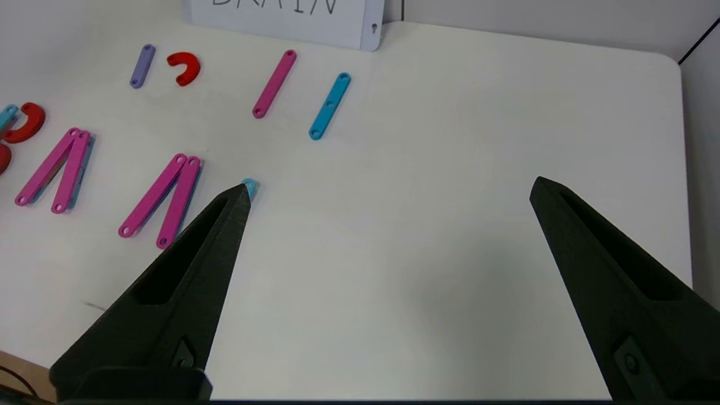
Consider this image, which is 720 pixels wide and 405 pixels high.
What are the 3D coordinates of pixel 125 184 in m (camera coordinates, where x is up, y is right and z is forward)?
(0.031, -0.324, 0.496)

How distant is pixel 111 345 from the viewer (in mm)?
70

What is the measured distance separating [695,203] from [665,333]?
0.54m

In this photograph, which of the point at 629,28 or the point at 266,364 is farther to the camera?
the point at 629,28

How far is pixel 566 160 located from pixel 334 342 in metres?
0.35

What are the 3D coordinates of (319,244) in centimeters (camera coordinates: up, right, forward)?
(-4.4, -5.1, 43.3)

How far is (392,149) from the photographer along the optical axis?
47.7 centimetres

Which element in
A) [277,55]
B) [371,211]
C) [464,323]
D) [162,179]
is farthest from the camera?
[277,55]

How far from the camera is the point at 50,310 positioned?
0.43 m

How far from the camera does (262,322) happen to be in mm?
402

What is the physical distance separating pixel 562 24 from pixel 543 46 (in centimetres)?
3.4

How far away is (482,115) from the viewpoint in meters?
0.49

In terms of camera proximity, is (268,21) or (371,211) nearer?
(371,211)

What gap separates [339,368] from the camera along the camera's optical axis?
0.37 metres

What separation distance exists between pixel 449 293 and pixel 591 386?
0.508 ft

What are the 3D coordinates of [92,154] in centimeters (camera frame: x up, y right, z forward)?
(7.6, -38.9, 52.3)

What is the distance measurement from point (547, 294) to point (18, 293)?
62.0 centimetres

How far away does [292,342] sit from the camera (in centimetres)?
39.0

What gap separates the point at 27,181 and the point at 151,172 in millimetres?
189

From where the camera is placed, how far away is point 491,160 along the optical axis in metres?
0.46

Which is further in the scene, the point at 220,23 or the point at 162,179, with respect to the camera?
the point at 220,23

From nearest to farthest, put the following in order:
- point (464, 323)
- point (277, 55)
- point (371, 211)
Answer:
point (464, 323), point (371, 211), point (277, 55)

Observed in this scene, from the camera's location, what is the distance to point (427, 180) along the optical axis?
0.45 meters
